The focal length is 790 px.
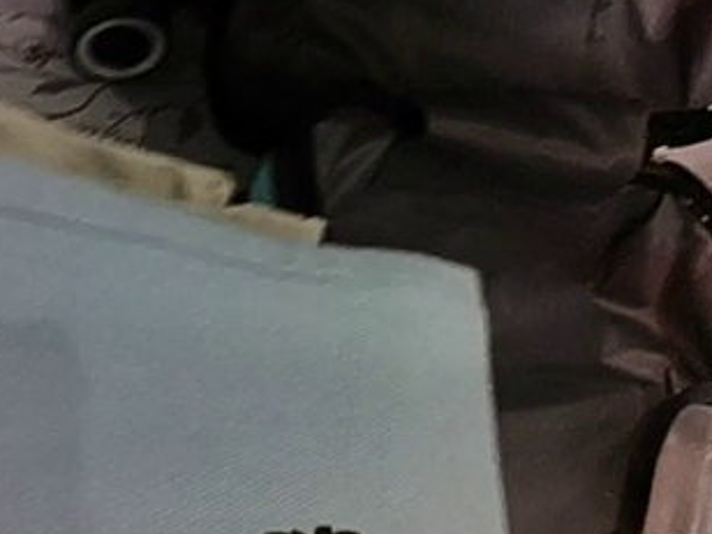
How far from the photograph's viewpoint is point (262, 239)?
0.208 meters

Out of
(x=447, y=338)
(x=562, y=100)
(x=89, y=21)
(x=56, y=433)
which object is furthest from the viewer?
(x=562, y=100)

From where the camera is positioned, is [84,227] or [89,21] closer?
[84,227]

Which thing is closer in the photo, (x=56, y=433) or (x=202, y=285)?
(x=56, y=433)

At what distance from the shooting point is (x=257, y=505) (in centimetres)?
17.0

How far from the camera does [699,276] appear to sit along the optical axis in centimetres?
55.4

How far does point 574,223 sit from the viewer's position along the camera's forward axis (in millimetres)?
500

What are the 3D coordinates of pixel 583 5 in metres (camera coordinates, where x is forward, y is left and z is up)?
(0.445, -0.140, 0.155)

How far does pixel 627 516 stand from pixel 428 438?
334 millimetres

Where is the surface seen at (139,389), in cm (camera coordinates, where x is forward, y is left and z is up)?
(16.7, 4.7, -2.7)

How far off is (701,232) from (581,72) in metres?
0.178

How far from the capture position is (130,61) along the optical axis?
0.383m

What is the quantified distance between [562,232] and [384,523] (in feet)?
1.151

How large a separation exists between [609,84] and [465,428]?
33.0 cm

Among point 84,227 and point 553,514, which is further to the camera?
point 553,514

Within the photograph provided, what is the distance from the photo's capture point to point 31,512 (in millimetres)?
139

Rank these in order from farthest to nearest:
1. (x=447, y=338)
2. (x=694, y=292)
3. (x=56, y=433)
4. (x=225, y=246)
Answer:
1. (x=694, y=292)
2. (x=447, y=338)
3. (x=225, y=246)
4. (x=56, y=433)

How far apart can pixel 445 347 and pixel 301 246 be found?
0.050 meters

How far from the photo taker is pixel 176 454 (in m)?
0.164

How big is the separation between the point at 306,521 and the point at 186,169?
0.122 metres

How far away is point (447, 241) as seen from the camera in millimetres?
463

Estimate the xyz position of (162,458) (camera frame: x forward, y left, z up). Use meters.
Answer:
(0.162, 0.040, -0.042)

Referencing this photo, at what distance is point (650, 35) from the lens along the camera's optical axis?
0.502m
